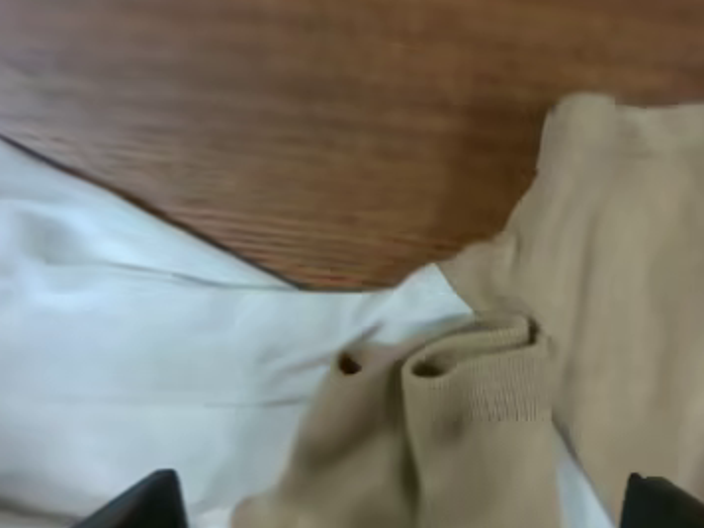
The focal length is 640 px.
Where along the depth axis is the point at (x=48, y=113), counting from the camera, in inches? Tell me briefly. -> The range from the camera to the point at (x=48, y=113) is 5.9 inches.
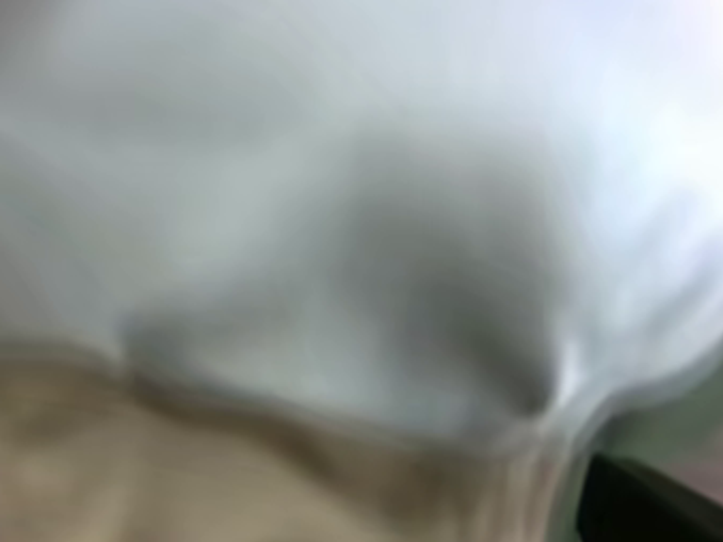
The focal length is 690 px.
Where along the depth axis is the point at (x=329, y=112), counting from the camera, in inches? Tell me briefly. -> The range from the camera to the point at (x=329, y=112) is 3.7 inches.
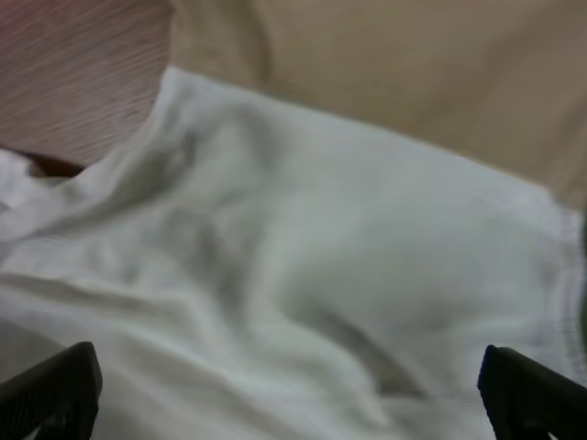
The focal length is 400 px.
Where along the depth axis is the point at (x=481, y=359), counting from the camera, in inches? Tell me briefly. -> The range from the camera to the point at (x=481, y=359) is 4.6 inches.
